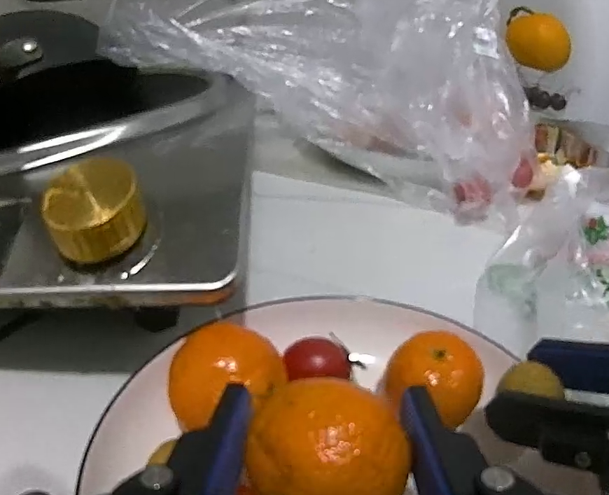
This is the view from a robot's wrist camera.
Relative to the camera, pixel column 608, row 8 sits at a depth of 22.0 in.
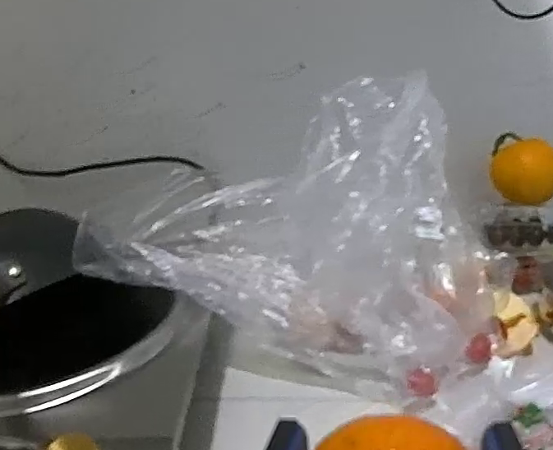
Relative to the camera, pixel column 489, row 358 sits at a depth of 16.9 in.
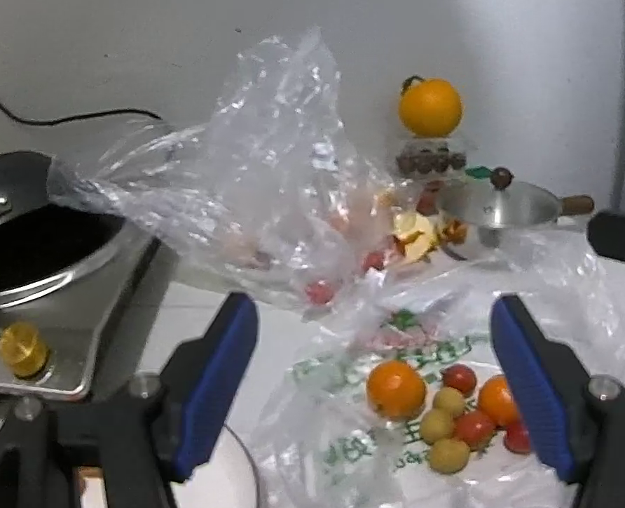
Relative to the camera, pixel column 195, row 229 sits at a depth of 18.4 in.
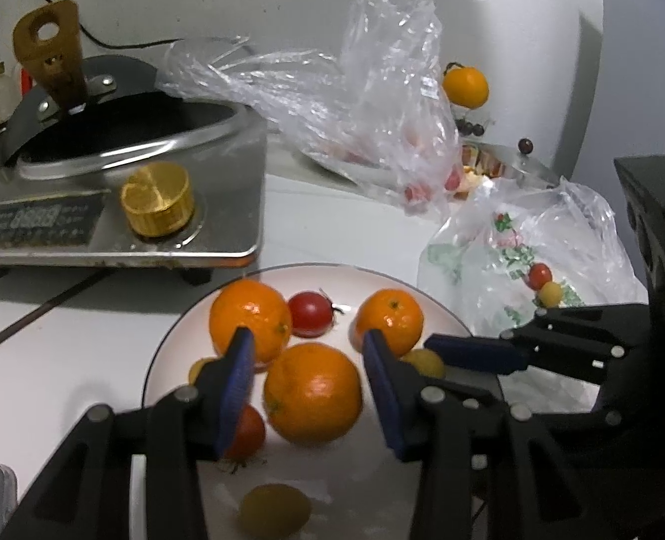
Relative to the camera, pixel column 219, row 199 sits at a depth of 6.4 in.
